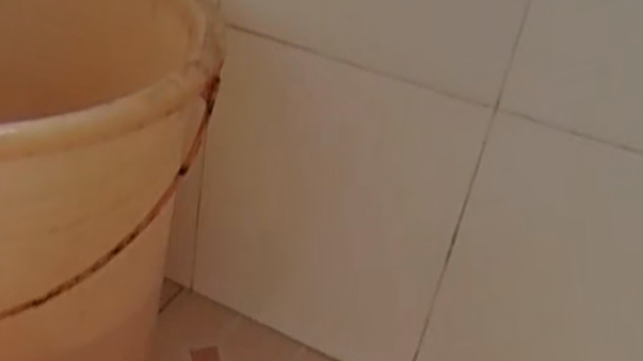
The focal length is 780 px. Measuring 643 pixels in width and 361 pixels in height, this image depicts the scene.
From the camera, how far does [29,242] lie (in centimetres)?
48.8

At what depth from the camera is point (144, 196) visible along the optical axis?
0.54m

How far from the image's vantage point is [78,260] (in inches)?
21.04

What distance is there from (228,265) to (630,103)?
0.43m

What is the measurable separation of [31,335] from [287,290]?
373 millimetres

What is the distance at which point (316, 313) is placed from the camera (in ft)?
2.77

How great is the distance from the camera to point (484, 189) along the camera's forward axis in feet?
2.18

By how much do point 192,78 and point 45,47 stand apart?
0.820 ft

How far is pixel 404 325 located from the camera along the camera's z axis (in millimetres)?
828

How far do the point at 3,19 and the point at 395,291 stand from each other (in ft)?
1.54

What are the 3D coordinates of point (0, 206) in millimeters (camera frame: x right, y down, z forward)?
(-193, 15, 446)

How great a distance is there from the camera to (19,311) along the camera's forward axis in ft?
1.58

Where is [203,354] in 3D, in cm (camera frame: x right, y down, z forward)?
(-12.0, 17.4, 76.3)

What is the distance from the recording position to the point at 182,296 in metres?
0.84

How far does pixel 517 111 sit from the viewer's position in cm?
60.9

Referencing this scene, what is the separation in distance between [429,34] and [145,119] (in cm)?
28.0

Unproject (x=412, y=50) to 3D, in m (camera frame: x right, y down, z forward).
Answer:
(0.071, -0.106, 0.654)

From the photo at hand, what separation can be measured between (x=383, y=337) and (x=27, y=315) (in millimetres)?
443
